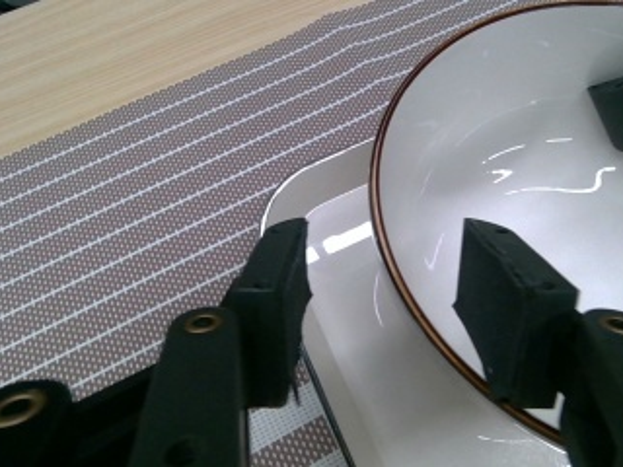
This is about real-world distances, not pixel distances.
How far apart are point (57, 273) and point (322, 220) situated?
0.107m

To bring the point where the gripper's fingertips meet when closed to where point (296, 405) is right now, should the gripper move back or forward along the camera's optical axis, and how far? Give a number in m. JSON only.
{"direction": "forward", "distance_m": 0.030}

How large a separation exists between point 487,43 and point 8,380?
7.65 inches

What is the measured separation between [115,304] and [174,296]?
0.073ft

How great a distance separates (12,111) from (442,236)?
21.0 cm

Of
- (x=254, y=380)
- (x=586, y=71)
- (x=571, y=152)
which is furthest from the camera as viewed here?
(x=571, y=152)

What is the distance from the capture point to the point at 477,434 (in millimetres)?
129

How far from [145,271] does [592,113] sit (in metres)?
0.172

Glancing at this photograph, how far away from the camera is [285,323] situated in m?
0.079

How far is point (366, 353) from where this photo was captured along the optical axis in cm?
14.4

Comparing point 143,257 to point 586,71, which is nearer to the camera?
point 586,71

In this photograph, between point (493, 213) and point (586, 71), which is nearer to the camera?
point (586, 71)

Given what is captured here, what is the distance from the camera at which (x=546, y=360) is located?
0.225 feet

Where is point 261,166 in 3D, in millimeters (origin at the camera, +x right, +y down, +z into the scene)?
(-21, -29, 183)

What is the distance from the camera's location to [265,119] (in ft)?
0.635

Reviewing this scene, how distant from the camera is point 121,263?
17.3 centimetres

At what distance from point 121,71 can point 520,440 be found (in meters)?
0.235

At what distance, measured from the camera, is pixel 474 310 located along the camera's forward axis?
89 millimetres

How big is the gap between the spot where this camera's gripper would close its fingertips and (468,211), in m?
0.059

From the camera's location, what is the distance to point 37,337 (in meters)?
0.165

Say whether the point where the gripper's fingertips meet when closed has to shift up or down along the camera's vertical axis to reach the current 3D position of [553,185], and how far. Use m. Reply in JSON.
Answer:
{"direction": "up", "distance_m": 0.025}

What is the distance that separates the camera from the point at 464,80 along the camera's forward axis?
0.391 ft

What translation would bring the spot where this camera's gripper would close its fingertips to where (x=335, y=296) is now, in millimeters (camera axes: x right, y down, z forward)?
(-11, 15, 41)

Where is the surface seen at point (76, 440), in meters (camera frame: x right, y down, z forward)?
(-0.033, 0.030, 0.063)

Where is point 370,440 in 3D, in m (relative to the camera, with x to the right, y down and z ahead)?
(0.019, 0.066, 0.133)

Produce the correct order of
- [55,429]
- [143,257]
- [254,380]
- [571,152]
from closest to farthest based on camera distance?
[55,429] < [254,380] < [571,152] < [143,257]

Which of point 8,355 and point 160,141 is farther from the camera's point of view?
point 160,141
